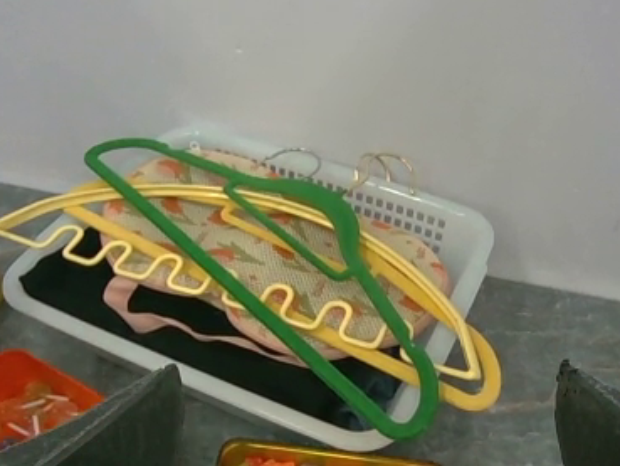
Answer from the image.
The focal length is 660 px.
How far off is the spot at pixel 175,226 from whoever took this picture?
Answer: That's 54.5cm.
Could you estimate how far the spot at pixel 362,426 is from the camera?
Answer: 46.2cm from the camera.
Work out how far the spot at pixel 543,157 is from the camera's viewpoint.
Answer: Its depth is about 58.1cm.
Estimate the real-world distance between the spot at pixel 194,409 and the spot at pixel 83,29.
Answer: Somewhere around 36.9cm.
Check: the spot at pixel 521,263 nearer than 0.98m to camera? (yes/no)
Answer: Yes.
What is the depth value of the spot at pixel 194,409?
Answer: Its depth is about 56.7cm.
